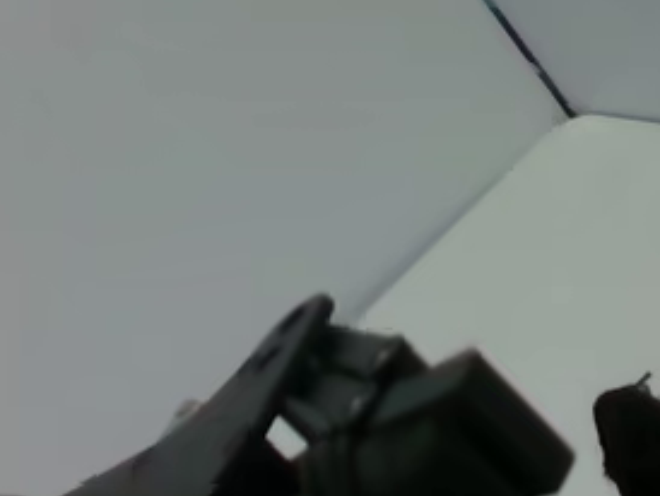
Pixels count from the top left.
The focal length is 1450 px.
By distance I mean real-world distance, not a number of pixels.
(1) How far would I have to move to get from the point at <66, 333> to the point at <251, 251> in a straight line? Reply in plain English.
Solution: Just about 0.108 m.
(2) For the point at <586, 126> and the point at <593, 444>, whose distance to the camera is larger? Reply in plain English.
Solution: The more distant is the point at <586, 126>.
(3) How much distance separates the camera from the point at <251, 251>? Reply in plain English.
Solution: About 0.815 m.
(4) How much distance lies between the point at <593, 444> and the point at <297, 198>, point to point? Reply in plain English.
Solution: It comes to 0.273 m.
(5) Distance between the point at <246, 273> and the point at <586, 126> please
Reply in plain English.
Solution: About 0.214 m.
